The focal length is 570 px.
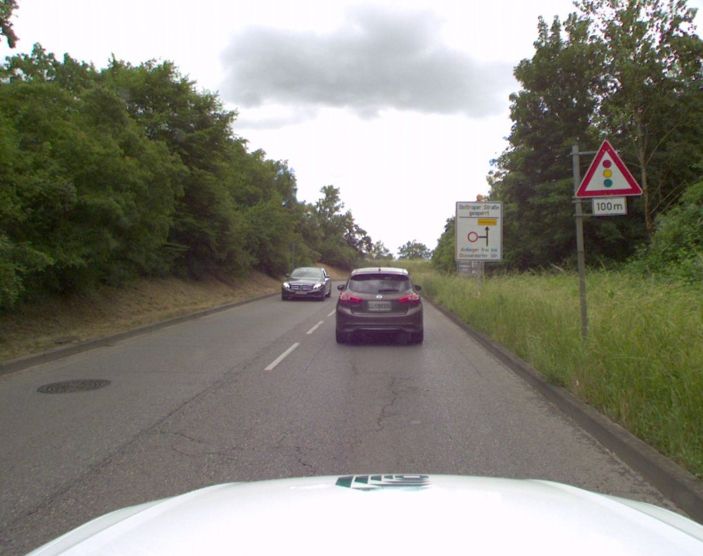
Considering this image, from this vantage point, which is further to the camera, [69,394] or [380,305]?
[380,305]

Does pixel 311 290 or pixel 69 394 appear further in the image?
pixel 311 290

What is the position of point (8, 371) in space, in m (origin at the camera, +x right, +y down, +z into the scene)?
(-4.91, 1.31, 8.43)

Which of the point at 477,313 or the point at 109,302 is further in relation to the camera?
the point at 109,302

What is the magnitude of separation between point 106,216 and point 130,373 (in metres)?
5.94

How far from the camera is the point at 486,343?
10567 millimetres

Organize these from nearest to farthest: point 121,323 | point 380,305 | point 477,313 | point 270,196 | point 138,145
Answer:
point 380,305, point 477,313, point 121,323, point 138,145, point 270,196

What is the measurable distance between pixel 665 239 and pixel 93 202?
17.0 m

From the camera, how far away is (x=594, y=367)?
5.80 metres

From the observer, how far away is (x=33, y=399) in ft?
22.5

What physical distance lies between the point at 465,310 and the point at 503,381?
7100 millimetres

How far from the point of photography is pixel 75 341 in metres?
10.8

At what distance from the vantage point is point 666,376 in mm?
4227

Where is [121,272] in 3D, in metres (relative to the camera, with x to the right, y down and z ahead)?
(-7.23, -0.17, 18.25)

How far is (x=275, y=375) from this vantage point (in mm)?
8111

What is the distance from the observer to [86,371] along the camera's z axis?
8.50 metres

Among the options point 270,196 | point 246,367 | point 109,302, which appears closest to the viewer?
point 246,367

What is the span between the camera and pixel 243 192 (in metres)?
32.5

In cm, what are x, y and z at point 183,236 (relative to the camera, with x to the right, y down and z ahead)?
(-672, -168, 2306)

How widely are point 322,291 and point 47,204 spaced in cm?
1436

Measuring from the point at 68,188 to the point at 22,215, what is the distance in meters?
0.99

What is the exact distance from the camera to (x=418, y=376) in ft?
26.2

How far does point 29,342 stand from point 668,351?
35.2 feet
